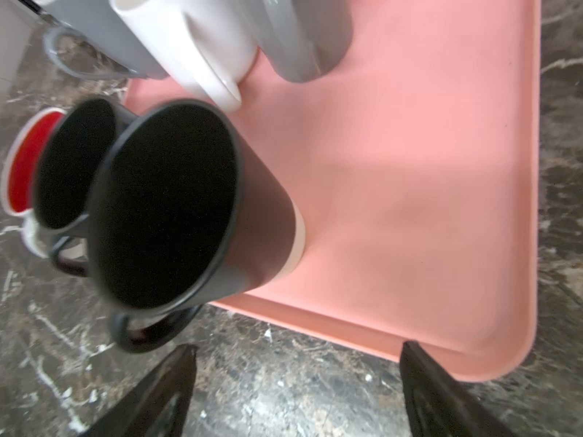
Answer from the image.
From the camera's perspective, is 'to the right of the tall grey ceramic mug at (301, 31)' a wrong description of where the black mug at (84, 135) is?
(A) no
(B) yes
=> B
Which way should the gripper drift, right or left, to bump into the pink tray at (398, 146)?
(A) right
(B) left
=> A
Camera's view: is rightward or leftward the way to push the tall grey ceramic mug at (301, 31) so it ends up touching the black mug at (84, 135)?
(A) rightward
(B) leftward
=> B
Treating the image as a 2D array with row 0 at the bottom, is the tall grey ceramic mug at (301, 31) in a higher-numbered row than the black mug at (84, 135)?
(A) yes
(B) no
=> A
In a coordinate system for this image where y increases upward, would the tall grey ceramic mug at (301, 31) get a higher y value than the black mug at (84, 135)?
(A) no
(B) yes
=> B
